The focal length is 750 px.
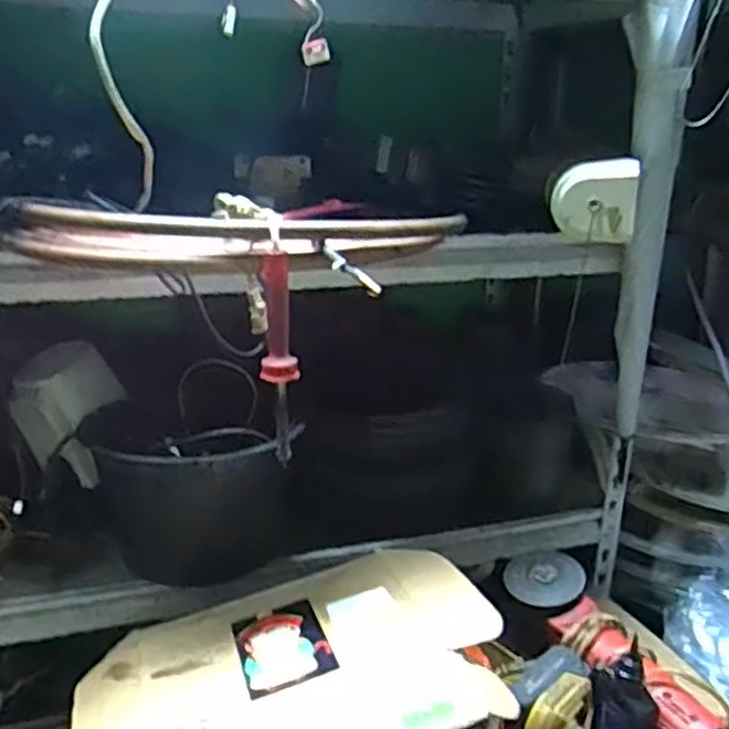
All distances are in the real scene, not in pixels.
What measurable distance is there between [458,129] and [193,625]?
87.8 centimetres

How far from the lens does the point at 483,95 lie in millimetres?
1213

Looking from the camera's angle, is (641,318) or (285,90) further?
(285,90)

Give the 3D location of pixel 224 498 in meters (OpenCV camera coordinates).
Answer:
(-0.166, 0.159, 0.886)

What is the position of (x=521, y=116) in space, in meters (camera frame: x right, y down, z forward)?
(0.259, -0.408, 1.230)

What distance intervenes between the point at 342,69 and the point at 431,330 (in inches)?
16.89

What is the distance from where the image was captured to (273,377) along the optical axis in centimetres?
62.0

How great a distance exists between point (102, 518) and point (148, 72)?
0.578 metres

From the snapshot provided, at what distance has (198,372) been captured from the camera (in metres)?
0.970

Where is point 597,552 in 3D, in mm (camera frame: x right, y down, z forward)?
(324, 262, 1041)

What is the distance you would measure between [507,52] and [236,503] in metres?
0.812

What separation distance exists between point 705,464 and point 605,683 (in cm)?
48.2

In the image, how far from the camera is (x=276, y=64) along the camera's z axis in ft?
3.370

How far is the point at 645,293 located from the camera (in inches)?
36.13

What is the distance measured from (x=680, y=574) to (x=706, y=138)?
614 mm

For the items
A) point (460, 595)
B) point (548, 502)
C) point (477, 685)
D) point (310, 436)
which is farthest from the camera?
point (548, 502)

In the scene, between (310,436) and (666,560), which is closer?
(310,436)

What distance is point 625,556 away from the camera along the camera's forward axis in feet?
3.711

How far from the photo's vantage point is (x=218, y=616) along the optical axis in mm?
751

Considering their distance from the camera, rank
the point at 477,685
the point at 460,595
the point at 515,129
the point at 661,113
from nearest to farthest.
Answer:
1. the point at 477,685
2. the point at 460,595
3. the point at 661,113
4. the point at 515,129

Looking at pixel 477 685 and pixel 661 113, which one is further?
pixel 661 113

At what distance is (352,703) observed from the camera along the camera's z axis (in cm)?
59.6

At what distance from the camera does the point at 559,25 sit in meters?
1.153
